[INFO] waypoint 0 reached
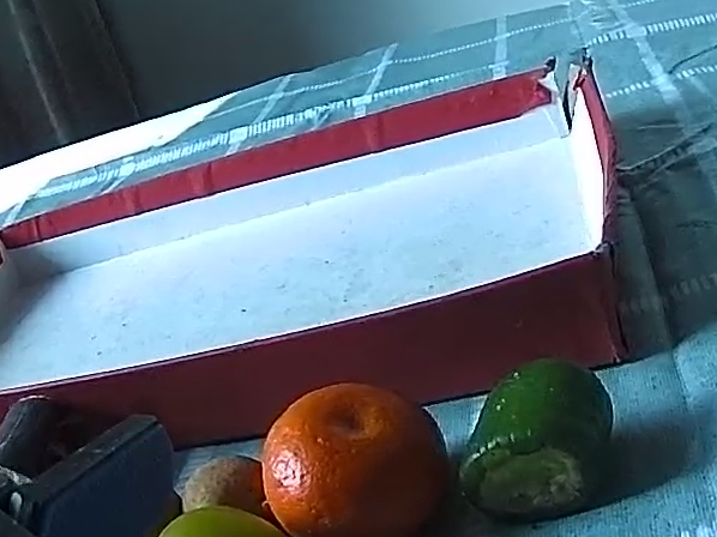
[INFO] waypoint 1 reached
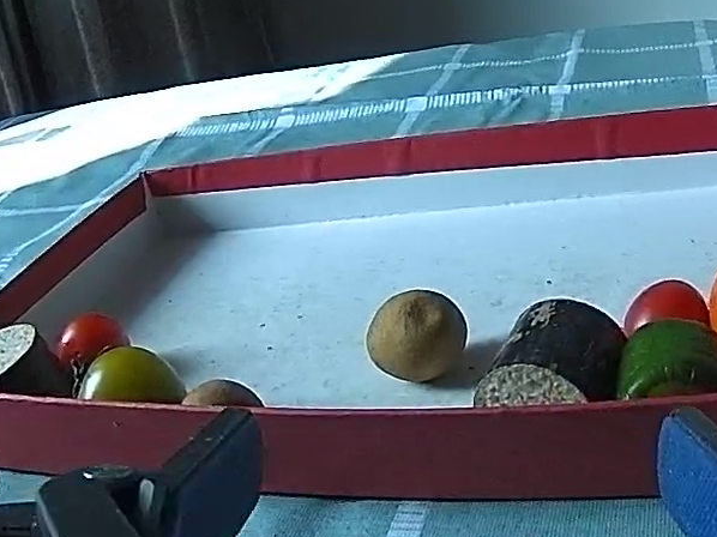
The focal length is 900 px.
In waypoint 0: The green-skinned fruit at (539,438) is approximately 1.2 in in width.
